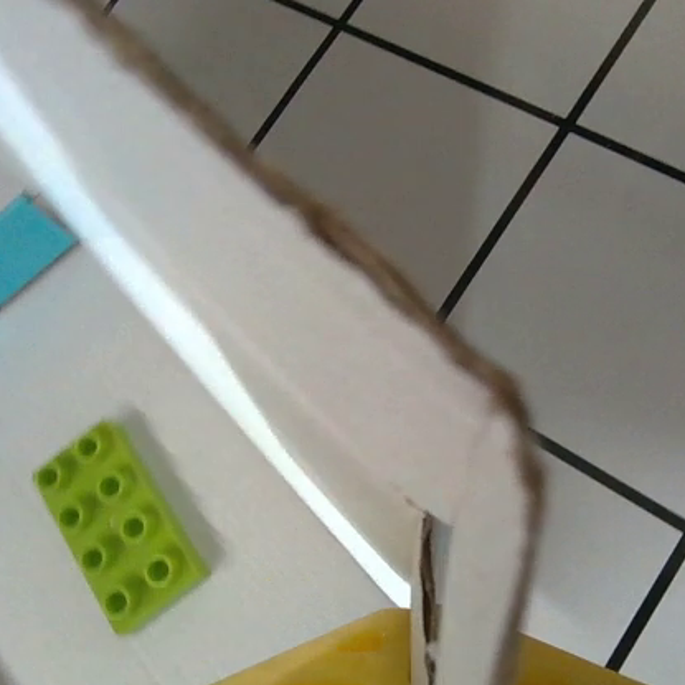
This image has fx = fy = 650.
(1) Sideways adjustment for the brick seen at (119, 525)?
a: 9.3 centimeters left b: 9.3 centimeters right
Solution: a
(2) The brick seen at (119, 525): still ahead of the fingertips after they advance 6.9 centimeters in the direction they face?
a: No b: Yes
Solution: b
